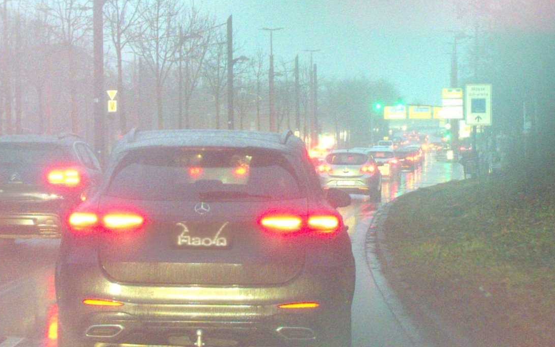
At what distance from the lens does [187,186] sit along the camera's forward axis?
1000cm

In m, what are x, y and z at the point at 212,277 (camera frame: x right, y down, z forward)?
(-0.37, 0.60, 9.99)

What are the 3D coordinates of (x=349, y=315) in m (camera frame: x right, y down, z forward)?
(0.41, 0.81, 10.03)

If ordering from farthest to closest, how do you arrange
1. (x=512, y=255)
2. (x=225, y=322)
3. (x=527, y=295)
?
(x=512, y=255) > (x=527, y=295) > (x=225, y=322)

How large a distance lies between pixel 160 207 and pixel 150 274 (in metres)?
0.39

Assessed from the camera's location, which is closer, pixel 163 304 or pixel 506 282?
pixel 163 304

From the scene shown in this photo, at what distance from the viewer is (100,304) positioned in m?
9.99

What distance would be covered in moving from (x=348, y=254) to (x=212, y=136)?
3.37ft

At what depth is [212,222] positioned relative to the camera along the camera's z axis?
32.8 feet

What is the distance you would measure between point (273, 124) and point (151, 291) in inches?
46.5

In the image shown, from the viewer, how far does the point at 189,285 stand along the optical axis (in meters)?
9.99

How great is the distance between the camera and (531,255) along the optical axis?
20.6 metres

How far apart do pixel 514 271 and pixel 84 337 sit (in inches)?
339

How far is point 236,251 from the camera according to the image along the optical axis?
10026mm

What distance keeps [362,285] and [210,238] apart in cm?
91

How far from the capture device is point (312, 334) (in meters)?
9.98

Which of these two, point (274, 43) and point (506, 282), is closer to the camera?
point (274, 43)

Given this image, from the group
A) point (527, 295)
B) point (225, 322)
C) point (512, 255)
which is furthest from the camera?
point (512, 255)

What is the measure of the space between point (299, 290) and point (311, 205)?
491 mm

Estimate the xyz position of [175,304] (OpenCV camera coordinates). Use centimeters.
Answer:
(-58, 74, 996)

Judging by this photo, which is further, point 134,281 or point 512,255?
point 512,255

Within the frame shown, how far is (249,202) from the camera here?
10028 mm

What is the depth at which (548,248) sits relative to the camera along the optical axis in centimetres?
2110
